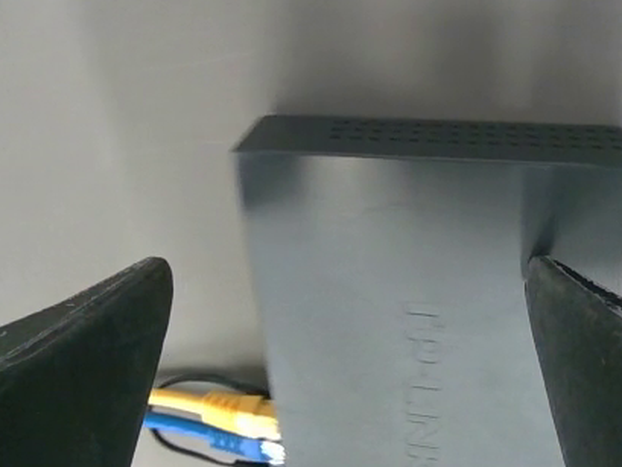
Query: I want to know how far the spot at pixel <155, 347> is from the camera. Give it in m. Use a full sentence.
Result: The distance between the lens and the spot at pixel <155, 347> is 0.145 m.
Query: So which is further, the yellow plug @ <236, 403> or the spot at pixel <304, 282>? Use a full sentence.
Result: Between the spot at pixel <304, 282> and the yellow plug @ <236, 403>, the one that lies farther from the camera is the yellow plug @ <236, 403>.
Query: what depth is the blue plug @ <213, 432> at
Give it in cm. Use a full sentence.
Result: Looking through the camera, the blue plug @ <213, 432> is about 23.4 cm away.
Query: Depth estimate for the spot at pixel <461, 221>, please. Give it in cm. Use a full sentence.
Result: The spot at pixel <461, 221> has a depth from the camera of 14.6 cm.
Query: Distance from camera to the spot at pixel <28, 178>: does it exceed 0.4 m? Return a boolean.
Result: false
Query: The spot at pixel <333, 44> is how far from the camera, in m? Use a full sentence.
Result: The distance from the camera to the spot at pixel <333, 44> is 0.158 m.
